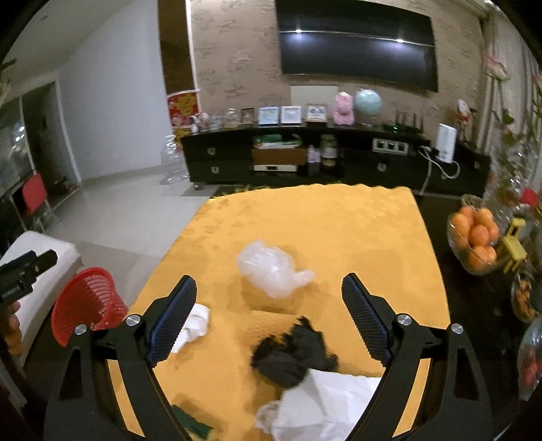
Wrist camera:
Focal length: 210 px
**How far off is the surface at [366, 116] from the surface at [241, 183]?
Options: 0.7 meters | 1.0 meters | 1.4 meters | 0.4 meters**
1.0 meters

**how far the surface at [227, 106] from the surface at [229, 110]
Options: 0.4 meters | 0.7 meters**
0.4 meters

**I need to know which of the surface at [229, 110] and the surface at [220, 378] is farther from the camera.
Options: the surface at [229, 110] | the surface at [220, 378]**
the surface at [229, 110]

